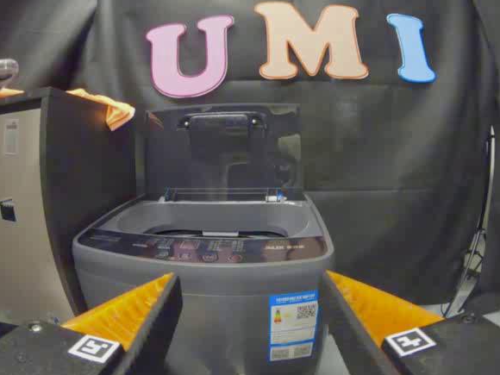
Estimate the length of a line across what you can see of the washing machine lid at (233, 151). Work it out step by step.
Physical size ≈ 38.5 cm
Edge pixels: (145, 154), (300, 149)
Size in the image = √((300 - 145)² + (154 - 149)²) = 155 px
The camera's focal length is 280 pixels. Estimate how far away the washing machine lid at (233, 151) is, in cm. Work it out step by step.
Distance = focal length · physical size / size in the image = 280 · 38.5 / 155 = 69.5 cm
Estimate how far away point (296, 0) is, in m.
0.75
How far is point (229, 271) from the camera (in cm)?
29.2
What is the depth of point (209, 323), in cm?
29.2
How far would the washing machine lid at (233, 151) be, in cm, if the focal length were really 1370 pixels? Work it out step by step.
Distance = focal length · physical size / size in the image = 1370 · 38.5 / 155 = 340.3 cm
